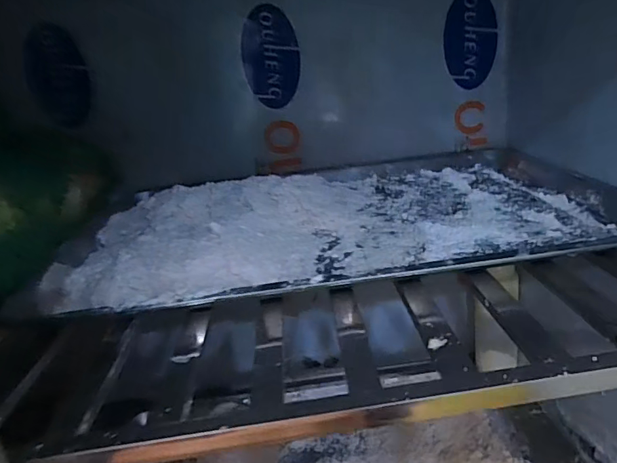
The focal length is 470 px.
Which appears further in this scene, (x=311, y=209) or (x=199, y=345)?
(x=311, y=209)

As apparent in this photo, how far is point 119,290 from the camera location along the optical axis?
389 millimetres

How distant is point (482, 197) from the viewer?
0.570 m

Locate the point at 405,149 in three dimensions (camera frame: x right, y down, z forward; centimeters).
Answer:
(15.4, -13.0, 73.2)

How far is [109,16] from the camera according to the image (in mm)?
664

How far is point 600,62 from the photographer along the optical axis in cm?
48.2

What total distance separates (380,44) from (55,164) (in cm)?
47.5

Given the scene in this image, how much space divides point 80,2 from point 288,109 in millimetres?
302

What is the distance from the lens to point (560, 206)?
1.645ft

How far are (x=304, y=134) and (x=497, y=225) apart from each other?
34.3cm

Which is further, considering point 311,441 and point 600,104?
point 311,441

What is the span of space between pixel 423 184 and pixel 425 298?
1.052 ft

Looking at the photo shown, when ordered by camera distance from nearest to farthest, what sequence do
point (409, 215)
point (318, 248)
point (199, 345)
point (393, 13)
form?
point (199, 345)
point (318, 248)
point (409, 215)
point (393, 13)

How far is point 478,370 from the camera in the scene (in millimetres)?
274

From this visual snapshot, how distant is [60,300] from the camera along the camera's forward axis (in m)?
0.400

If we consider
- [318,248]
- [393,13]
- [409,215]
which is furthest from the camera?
[393,13]

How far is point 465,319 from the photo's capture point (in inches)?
13.31

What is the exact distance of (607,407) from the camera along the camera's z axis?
1.746 ft

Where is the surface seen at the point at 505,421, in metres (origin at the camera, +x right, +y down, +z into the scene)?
(0.282, 0.271, 0.652)

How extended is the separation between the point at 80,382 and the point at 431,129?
58.4 cm

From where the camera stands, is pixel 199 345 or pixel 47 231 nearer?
pixel 199 345

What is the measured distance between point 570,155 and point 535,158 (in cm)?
8.1

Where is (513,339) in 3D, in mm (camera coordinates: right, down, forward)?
(138, 72, 306)
